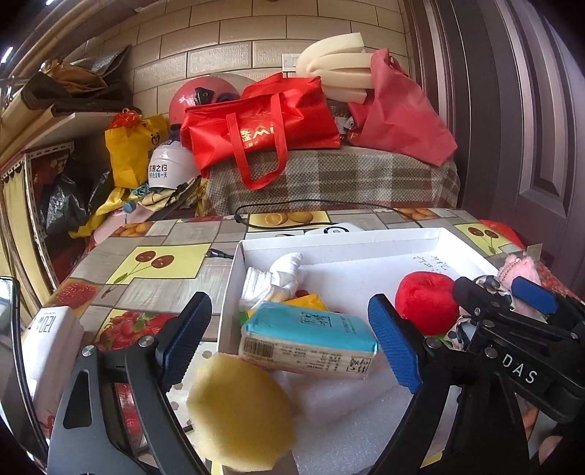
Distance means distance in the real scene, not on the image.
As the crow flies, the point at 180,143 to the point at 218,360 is 0.68 metres.
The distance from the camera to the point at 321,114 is 0.50 metres.
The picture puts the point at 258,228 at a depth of 0.40 metres.
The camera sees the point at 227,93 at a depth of 0.57 metres.
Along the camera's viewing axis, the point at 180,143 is 0.59 metres out.
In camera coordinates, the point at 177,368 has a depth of 0.07 metres.
